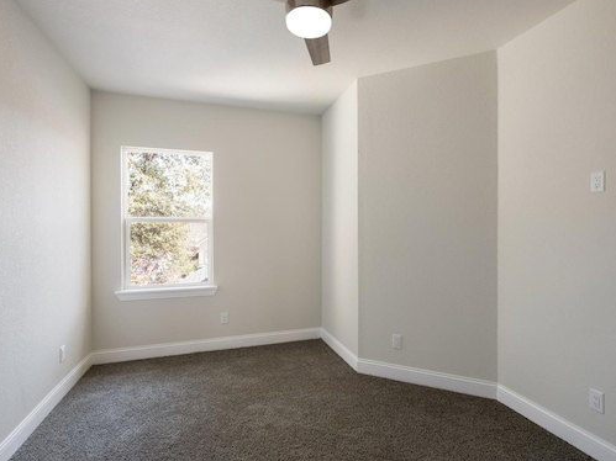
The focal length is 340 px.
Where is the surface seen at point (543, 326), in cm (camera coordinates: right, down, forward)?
(150, 61, 206)

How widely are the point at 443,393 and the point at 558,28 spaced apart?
256cm

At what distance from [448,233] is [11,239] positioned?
2.82 m

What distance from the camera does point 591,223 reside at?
178 centimetres

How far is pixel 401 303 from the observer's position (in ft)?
9.03

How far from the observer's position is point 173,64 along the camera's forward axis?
8.92ft

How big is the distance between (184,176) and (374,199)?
1994 millimetres

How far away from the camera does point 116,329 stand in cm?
337

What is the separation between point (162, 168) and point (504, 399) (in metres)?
3.61

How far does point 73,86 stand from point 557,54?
3.52m

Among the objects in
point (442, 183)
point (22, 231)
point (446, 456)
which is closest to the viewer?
point (446, 456)

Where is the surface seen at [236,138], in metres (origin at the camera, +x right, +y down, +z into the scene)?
(-0.74, -0.98, 3.67)

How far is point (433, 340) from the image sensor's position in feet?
8.64

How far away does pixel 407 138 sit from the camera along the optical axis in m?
2.72

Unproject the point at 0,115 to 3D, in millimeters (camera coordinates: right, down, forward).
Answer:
(-1646, -621, 1946)

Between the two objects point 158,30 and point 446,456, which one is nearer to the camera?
point 446,456

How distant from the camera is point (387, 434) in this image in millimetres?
2027

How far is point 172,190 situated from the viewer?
11.7ft

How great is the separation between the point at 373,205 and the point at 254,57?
1462 mm

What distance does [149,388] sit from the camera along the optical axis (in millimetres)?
2766

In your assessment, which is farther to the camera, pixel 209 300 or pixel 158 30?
pixel 209 300

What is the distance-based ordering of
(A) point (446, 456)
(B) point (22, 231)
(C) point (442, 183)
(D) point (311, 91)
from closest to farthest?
1. (A) point (446, 456)
2. (B) point (22, 231)
3. (C) point (442, 183)
4. (D) point (311, 91)

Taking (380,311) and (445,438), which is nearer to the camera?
(445,438)
